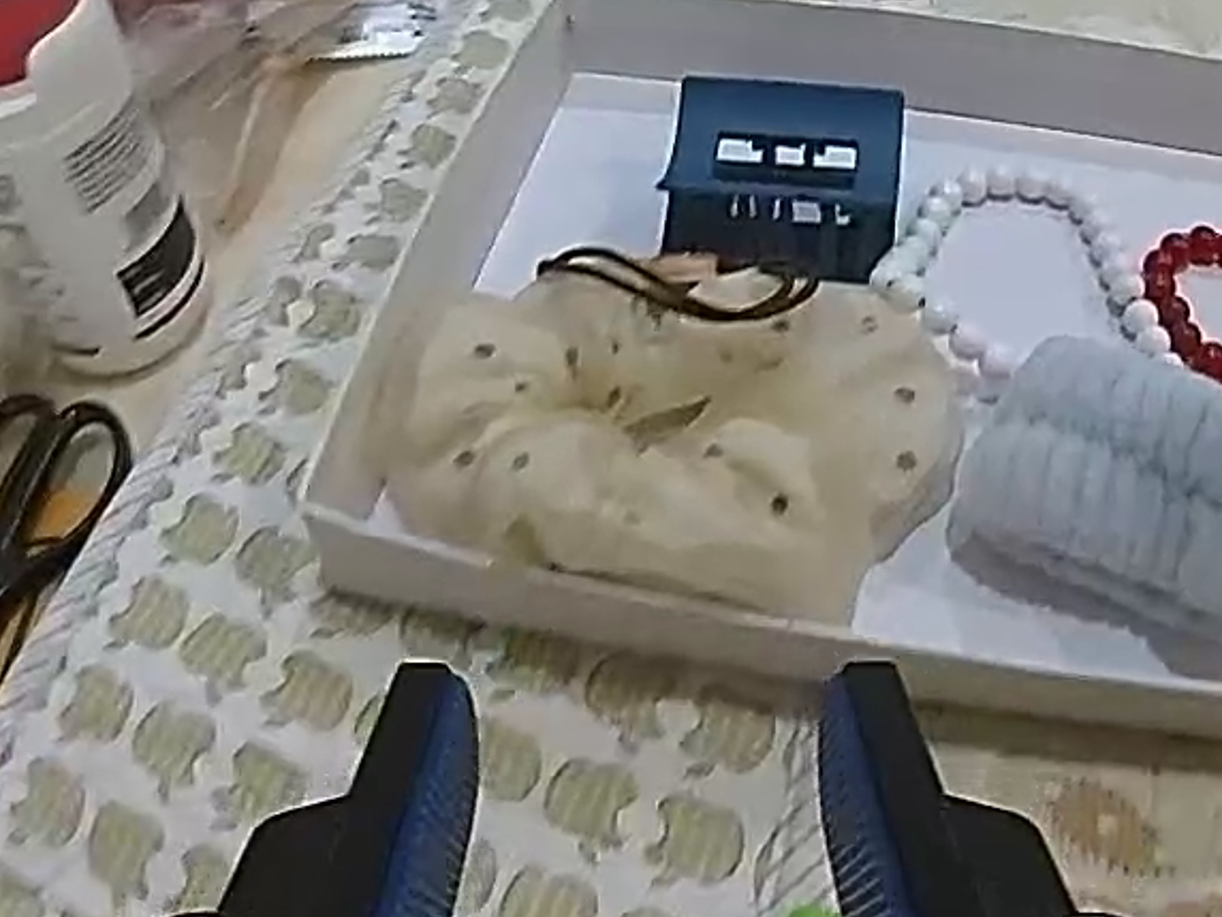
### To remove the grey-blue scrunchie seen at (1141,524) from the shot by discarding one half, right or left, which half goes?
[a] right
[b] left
a

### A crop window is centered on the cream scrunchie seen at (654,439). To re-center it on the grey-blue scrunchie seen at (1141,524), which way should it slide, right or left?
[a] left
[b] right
b

